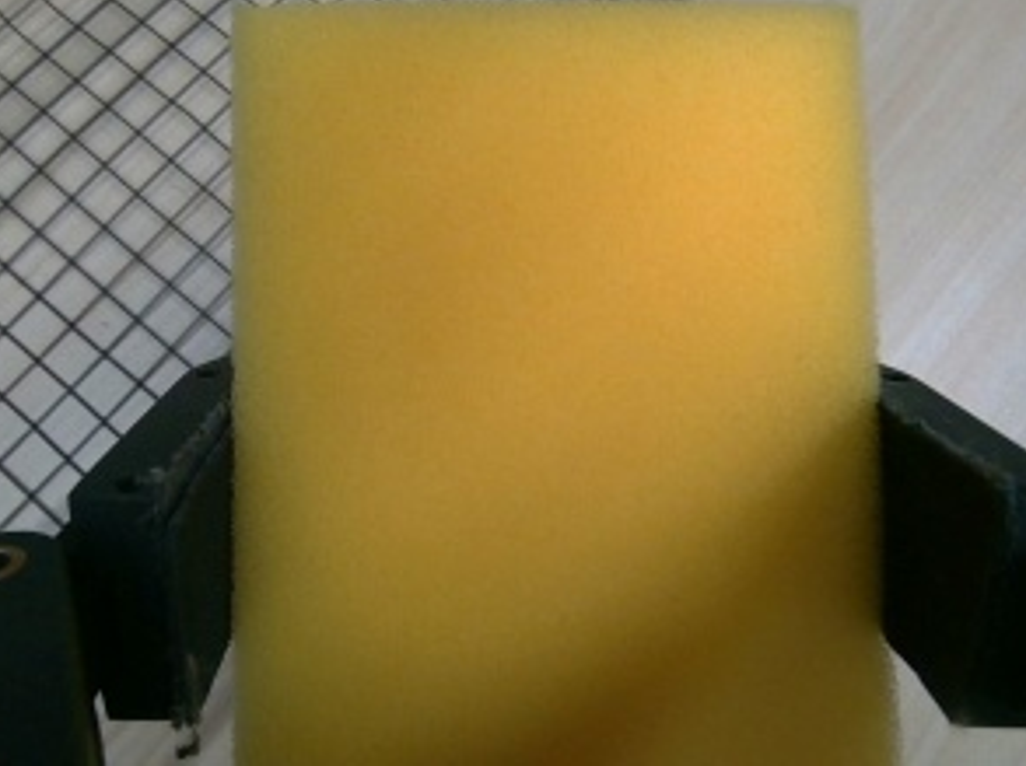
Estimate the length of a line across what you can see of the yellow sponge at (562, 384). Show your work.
Real size: about 6.5 cm
Endpoints: (236, 384), (873, 384)
Size in the image = 873 - 236 = 637 px
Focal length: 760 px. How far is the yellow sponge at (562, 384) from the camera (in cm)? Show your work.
Distance from the camera = focal length * real size / size in the image = 760 * 6.5 / 637 = 7.8 cm
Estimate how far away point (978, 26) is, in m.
0.236
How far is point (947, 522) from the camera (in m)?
0.070
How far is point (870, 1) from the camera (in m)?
0.236
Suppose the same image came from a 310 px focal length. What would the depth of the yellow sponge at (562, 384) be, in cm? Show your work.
Distance from the camera = focal length * real size / size in the image = 310 * 6.5 / 637 = 3.2 cm
